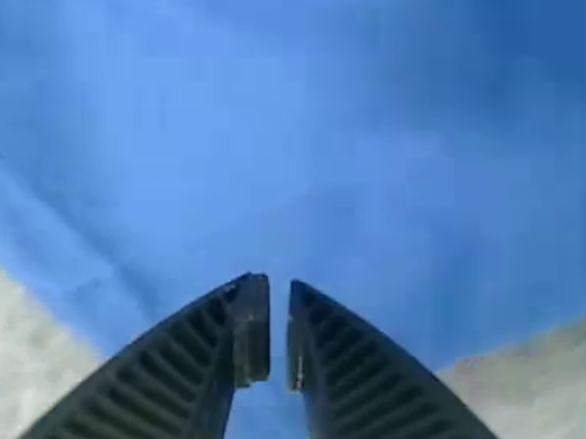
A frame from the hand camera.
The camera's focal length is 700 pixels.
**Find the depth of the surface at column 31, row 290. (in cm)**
21.1 cm

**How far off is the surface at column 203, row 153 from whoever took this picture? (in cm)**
18.6 cm

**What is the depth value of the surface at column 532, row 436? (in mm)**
227 mm

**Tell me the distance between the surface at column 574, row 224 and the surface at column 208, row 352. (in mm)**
119 mm

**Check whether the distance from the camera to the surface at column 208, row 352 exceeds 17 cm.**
No

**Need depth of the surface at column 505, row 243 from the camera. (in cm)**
19.3 cm

